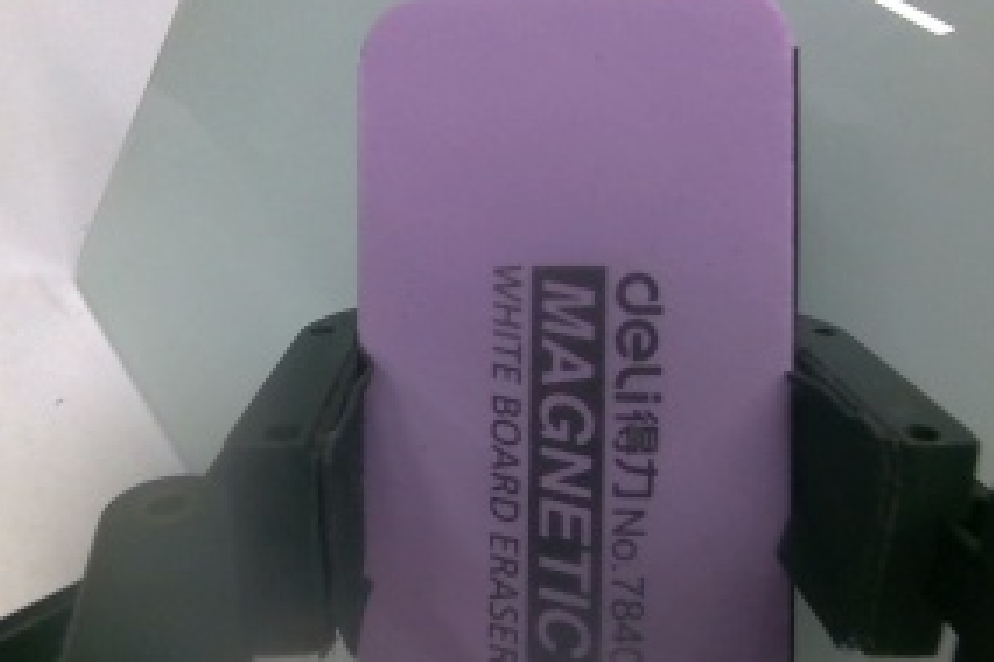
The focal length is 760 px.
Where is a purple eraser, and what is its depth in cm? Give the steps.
Location: (575, 148)
Edge pixels: (372, 359), (789, 359)
Size in pixels = 789 − 372 = 417 px
Real size ≈ 4.2 cm
Distance = focal length × real size ÷ size in pixels = 760 × 4.2 ÷ 417 = 7.7 cm
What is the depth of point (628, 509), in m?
0.076
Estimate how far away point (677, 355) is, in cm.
7.6
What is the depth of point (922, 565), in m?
0.066
